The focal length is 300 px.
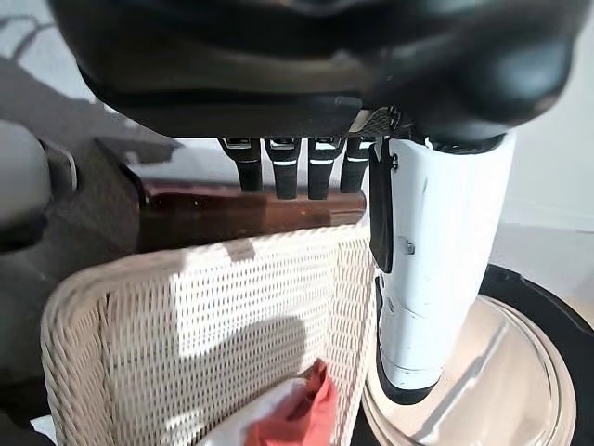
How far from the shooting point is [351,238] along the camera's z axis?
311 millimetres

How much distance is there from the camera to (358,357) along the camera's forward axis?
392 millimetres

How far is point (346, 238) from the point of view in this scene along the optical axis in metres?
0.31

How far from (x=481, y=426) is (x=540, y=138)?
1.01m

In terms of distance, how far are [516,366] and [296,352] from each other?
1.038 ft

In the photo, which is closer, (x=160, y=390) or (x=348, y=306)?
(x=160, y=390)

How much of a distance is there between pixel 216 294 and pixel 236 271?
0.03 metres

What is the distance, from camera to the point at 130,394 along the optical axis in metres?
0.27

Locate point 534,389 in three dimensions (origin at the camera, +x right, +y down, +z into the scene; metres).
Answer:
(0.312, 0.231, 0.402)

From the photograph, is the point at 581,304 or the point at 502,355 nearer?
the point at 502,355

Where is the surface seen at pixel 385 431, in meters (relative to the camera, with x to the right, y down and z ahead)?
(0.121, 0.315, 0.443)

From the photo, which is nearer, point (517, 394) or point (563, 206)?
point (517, 394)

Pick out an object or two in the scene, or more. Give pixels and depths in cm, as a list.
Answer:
- basket (233, 317): 31.5 cm

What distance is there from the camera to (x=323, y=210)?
0.36 meters

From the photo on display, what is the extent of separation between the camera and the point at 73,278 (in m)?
0.18

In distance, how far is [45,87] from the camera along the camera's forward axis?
428mm

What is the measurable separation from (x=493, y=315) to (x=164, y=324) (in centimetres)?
47.5

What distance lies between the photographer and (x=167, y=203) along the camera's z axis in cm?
24.4
